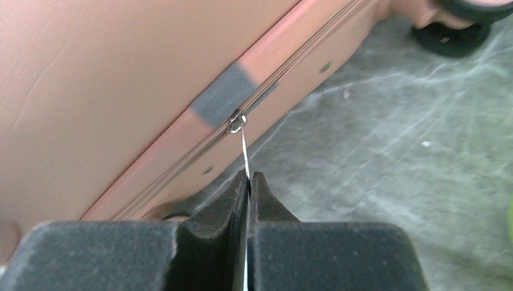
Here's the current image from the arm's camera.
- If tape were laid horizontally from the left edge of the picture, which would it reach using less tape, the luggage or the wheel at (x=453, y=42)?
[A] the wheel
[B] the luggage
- [B] the luggage
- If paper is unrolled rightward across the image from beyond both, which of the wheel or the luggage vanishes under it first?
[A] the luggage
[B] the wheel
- [A] the luggage
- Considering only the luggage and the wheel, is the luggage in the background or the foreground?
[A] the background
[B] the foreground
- [B] the foreground
